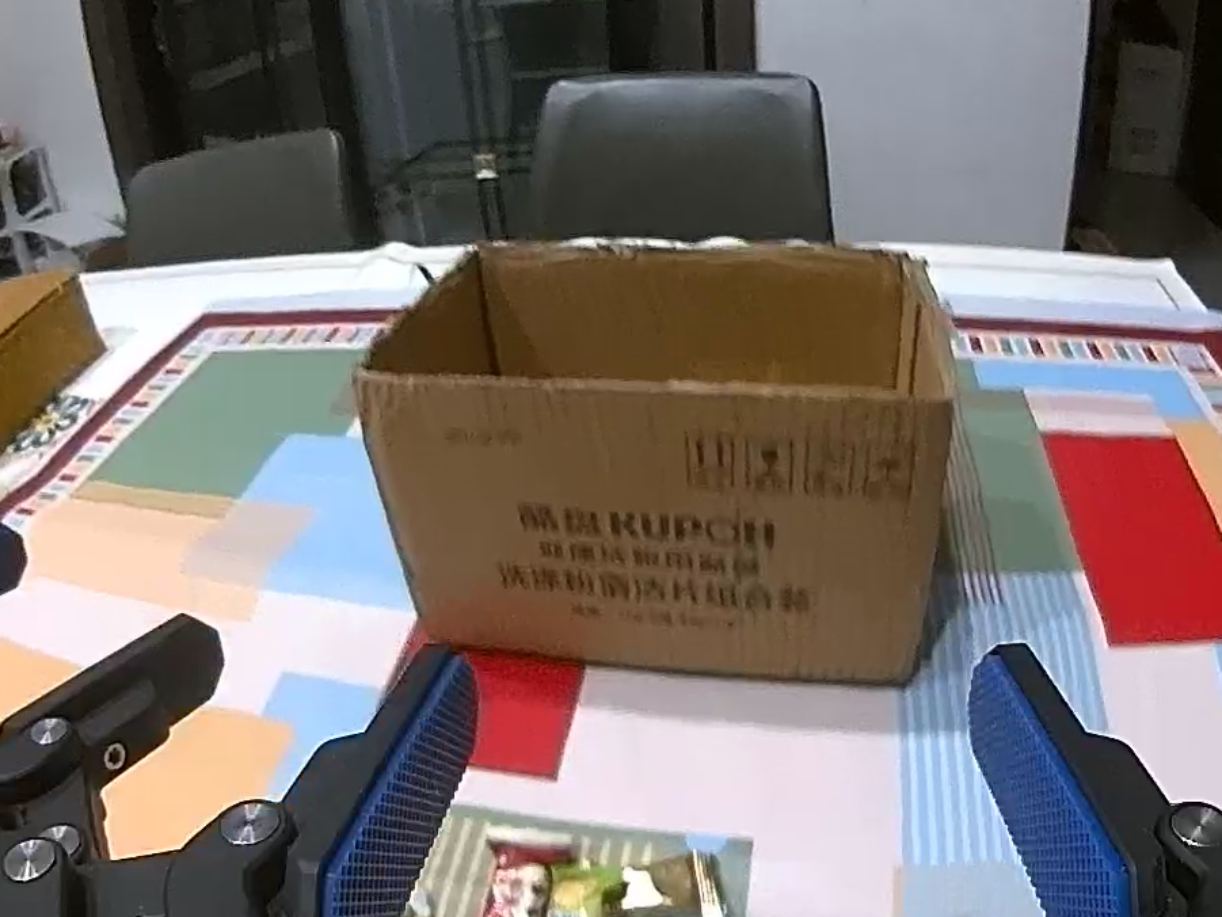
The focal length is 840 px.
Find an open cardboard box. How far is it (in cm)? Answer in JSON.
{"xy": [665, 497], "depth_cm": 30.9}
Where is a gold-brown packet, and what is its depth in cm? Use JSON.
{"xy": [678, 886], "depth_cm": 27.6}
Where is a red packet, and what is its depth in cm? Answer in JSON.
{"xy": [511, 897], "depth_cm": 26.3}
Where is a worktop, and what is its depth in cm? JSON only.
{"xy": [1160, 524], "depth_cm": 43.7}
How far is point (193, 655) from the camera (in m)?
0.131
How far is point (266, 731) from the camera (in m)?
0.338
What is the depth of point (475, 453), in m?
0.310
